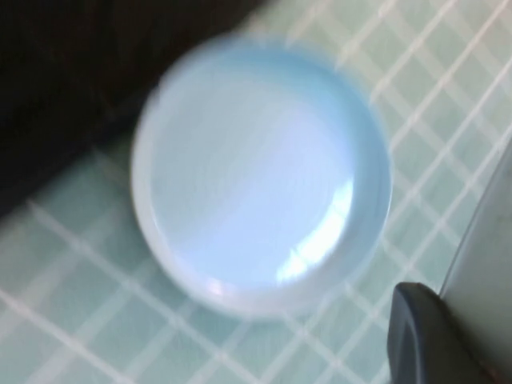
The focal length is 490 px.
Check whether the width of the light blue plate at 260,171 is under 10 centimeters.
No.
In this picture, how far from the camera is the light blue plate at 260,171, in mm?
356
